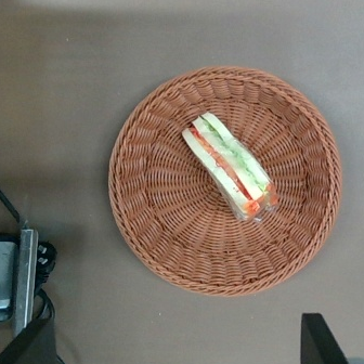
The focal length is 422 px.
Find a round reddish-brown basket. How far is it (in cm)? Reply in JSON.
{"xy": [152, 220], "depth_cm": 56.8}
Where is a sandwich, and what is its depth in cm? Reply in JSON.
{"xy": [230, 168], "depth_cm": 47.6}
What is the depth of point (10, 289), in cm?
52.3
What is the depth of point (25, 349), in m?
0.121
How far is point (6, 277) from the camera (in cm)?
51.9
